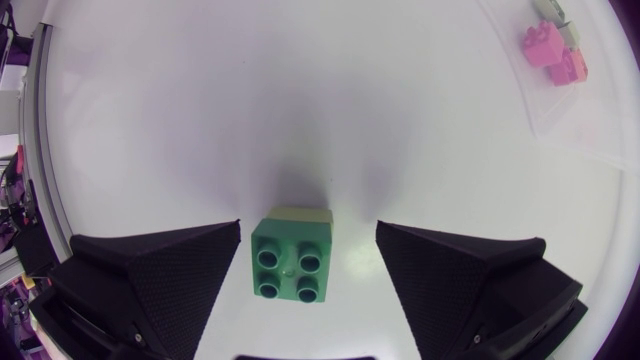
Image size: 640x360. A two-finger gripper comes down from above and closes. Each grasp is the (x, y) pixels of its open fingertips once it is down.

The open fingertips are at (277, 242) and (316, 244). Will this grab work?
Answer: No

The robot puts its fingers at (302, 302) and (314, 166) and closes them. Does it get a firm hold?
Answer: Yes

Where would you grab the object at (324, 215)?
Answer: [[244, 237], [350, 247]]

